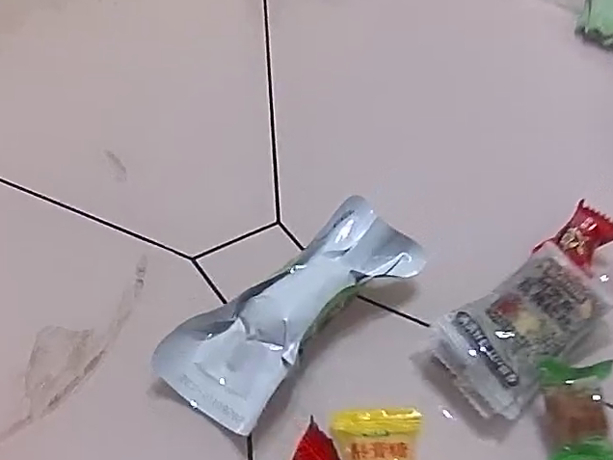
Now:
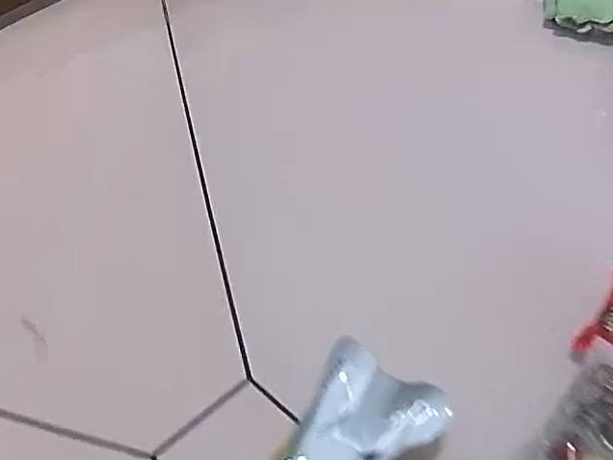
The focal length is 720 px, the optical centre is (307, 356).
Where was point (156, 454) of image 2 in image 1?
[196, 258]
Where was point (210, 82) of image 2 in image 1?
[290, 20]
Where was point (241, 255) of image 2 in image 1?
[290, 142]
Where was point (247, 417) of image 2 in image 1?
[270, 244]
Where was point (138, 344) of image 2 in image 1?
[198, 185]
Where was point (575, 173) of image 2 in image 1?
[568, 142]
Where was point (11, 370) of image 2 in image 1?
[93, 186]
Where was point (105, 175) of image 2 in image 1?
[193, 69]
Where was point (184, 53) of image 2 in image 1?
out of view
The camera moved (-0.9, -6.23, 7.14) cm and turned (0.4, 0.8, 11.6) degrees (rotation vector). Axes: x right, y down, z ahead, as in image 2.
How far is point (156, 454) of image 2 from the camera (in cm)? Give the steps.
In image 1: (196, 258)
Lens distortion: small
Corrected for the turn = (196, 258) rotated by (-0.4, -0.8, -11.6) degrees = (169, 288)
Disparity in y = 288 - 454 = -166 px
Pixels from centre = 288 - 356 = -68 px
Depth = (focal length × move down - pixels from centre × move ahead) / disparity = (720 × (-6.23) - (-68) × 7.14) / (-166) = (-4485.6 - (-485.52)) / (-166) = -4000.08 / (-166) = 24.1 cm
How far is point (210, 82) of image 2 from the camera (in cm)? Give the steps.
In image 1: (290, 20)
Lens distortion: too large to triangulate
Depth ≈ 36.8 cm
